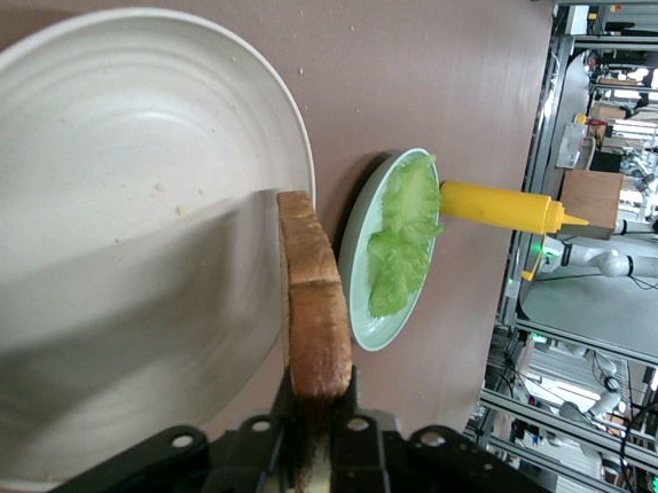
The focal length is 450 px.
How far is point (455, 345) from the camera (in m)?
0.910
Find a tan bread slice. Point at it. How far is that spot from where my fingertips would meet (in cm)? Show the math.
Where the fingertips would meet: at (320, 390), depth ≈ 16.4 cm
Tan bread slice: at (319, 344), depth ≈ 12.2 cm
Forward = object depth - fingertip depth = 12.2 - 16.4 = -4.2 cm
Right of the fingertips ≈ 0.2 cm
Down from the fingertips ≈ -2.9 cm
Straight-line distance = √(forward² + right² + down²) = √((-4.2)² + 0.2² + (-2.9)²) = 5.1 cm
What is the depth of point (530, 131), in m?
1.214
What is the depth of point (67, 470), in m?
0.171
